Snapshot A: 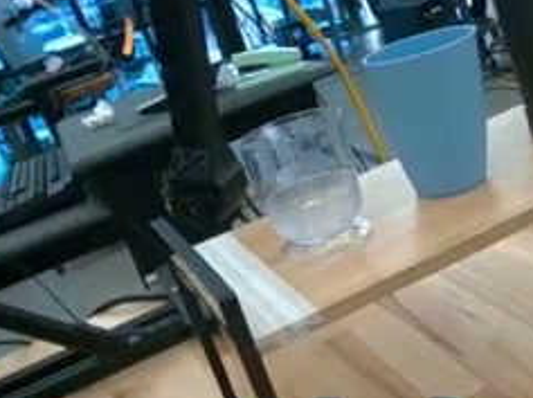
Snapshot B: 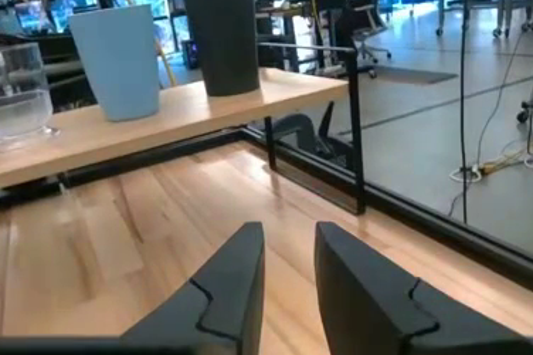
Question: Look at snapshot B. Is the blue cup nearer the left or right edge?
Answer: Left.

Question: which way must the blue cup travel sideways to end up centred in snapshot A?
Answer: Left.

